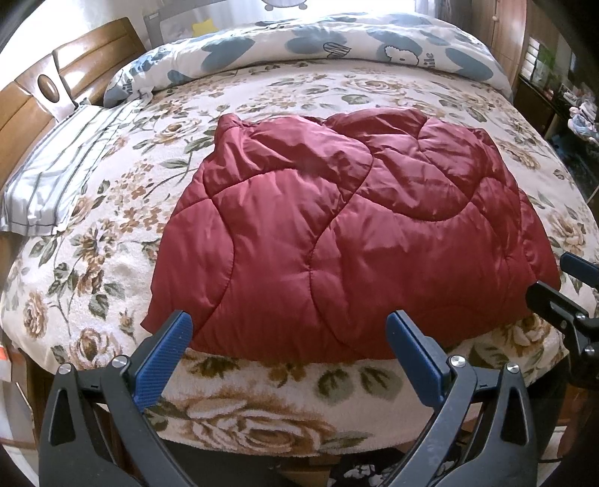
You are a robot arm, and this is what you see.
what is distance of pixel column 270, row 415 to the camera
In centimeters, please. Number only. 19.0
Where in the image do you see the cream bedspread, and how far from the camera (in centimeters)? column 123, row 210, 38.0 centimetres
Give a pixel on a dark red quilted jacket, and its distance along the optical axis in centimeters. column 337, row 232, 18.6 centimetres
